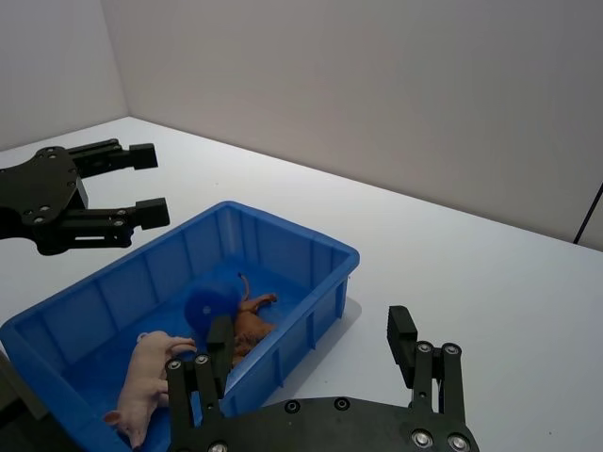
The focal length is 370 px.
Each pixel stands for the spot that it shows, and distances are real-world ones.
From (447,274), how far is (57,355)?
39.1cm

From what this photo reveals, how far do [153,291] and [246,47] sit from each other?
0.456 meters

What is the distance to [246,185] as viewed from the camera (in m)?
0.611

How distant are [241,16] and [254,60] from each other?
0.070 m

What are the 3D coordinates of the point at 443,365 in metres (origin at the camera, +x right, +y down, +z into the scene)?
(0.055, 0.053, 0.141)

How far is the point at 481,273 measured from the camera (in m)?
0.422

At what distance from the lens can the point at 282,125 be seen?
2.189 ft

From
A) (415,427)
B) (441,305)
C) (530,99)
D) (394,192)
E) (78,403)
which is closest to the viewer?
(415,427)

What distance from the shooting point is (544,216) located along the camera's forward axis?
0.475 meters

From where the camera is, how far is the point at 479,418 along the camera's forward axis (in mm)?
286

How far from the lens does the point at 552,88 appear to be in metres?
0.411

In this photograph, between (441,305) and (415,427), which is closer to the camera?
(415,427)

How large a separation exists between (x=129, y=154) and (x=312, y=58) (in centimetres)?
38.6

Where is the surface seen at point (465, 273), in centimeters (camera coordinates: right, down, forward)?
(19.0, 5.4, 42.3)

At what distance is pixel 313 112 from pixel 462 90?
0.777 feet

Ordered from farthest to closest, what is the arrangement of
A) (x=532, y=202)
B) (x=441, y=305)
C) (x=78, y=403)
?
1. (x=532, y=202)
2. (x=441, y=305)
3. (x=78, y=403)

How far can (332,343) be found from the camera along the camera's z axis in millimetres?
346

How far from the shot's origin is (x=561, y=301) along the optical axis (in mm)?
382

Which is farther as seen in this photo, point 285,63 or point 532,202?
point 285,63

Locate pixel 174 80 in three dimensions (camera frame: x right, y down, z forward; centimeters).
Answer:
(-26.2, -30.6, 77.2)

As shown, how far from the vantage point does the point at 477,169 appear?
1.644ft

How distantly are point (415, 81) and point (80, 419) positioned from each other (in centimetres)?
50.8

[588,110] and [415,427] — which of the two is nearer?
[415,427]
